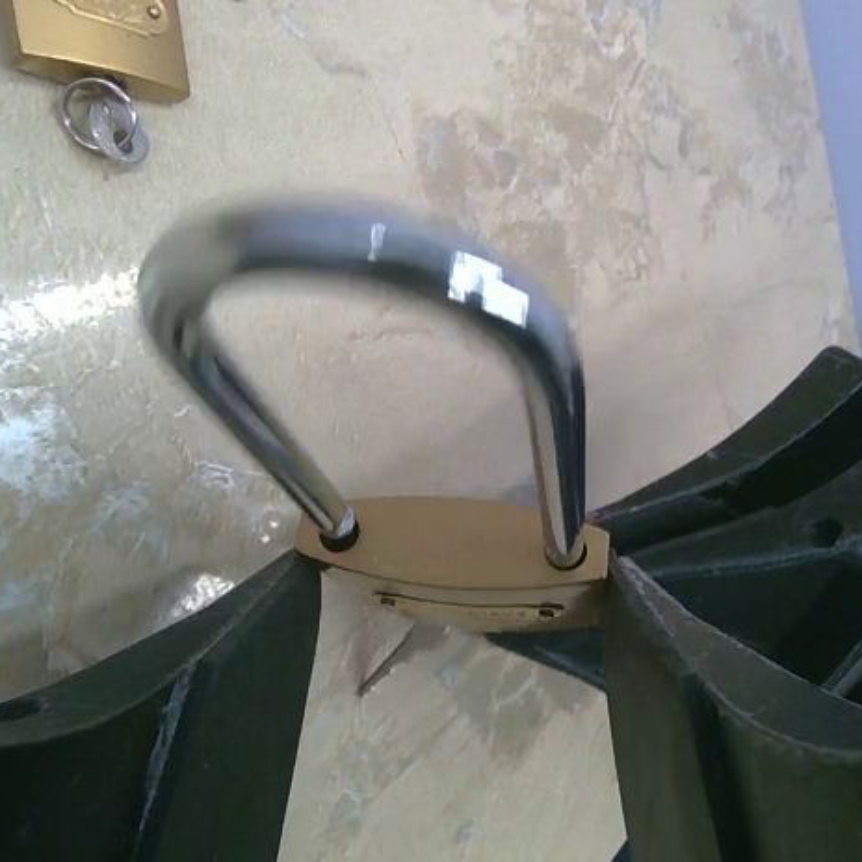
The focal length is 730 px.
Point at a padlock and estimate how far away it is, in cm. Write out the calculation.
Pixel: (125, 41)
Endpoints: (13, 51), (184, 51)
Apparent size = 184 - 13 = 171 px
Physical size ≈ 3.7 cm
Depth = focal length * physical size / apparent size = 730 * 3.7 / 171 = 15.8 cm
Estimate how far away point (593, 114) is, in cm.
30.7
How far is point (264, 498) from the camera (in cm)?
19.4
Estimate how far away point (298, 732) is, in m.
0.126
